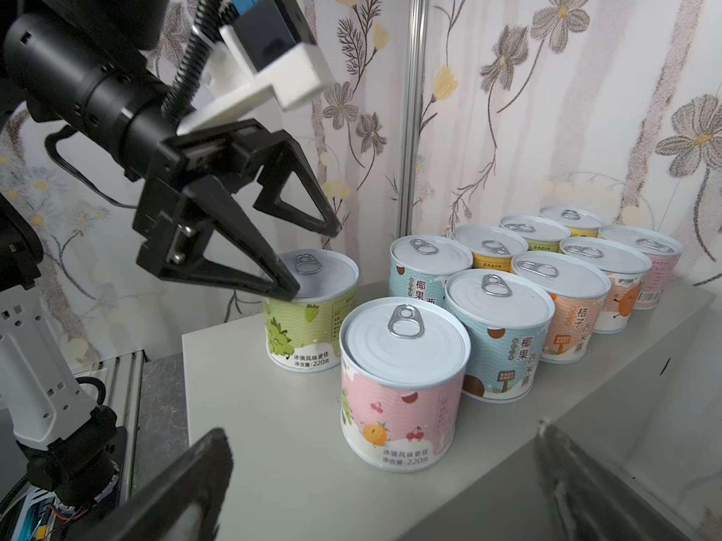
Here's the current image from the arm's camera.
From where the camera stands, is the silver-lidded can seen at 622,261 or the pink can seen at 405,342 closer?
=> pink can
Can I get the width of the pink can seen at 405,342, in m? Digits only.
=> 0.064
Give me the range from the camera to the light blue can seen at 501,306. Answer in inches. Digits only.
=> 8.6
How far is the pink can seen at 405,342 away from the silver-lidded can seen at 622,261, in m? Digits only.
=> 0.236
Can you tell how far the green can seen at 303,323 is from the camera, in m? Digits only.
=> 0.219
